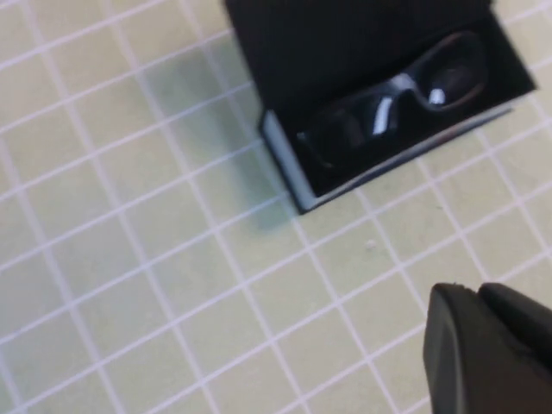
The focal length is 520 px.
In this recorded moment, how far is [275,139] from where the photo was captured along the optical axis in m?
0.33

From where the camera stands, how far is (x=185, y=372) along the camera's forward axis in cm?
32.1

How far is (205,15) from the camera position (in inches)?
14.52

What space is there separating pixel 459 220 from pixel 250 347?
16.4cm

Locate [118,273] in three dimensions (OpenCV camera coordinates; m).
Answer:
(-0.097, 0.037, 0.329)

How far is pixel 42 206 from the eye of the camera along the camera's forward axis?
33.3 centimetres

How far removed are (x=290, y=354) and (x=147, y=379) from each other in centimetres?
8.8

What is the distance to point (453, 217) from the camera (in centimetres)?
35.6

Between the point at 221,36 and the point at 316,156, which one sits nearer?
the point at 316,156

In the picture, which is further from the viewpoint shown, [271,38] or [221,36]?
[221,36]

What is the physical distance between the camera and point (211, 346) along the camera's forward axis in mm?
325

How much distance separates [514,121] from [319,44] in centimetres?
16.0

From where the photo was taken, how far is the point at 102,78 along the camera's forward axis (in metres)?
0.35

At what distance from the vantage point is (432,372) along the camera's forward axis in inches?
4.27

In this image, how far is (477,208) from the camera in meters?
0.36

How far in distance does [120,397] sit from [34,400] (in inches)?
1.96

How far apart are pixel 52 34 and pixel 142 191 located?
0.413 feet

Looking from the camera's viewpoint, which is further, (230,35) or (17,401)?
(230,35)

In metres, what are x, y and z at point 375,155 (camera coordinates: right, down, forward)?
(0.062, -0.036, 0.316)

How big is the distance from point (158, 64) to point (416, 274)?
22.5cm

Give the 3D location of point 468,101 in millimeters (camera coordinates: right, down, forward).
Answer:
(121, -70, 324)
